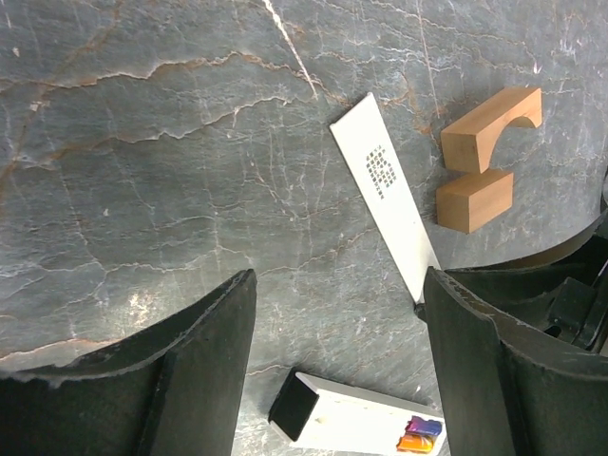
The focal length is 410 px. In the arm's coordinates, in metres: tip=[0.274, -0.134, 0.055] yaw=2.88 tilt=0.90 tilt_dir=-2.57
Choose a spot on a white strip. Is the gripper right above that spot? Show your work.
White strip: pixel (358, 130)
Going straight down, the gripper lands at: (271, 251)
Gap right in the picture ~ 0.049 m
Gap up in the picture ~ 0.052 m
Picture right, in the arm's axes = (cos(yaw), sin(yaw)) = (cos(2.88), sin(2.88)) = (-0.966, 0.259)
Picture up, in the arm's axes = (-sin(yaw), cos(yaw)) = (-0.259, -0.966)
Move = gap right * picture right + gap up * picture up = 0.049 * (-0.966, 0.259) + 0.052 * (-0.259, -0.966) = (-0.061, -0.038) m
Target = tip + move = (0.274, -0.134) + (-0.061, -0.038) = (0.213, -0.172) m
Distance to move = sqrt((-0.061)**2 + (-0.038)**2) = 0.072 m
Lined up (within 0.02 m)? 0.072 >= 0.02, so no
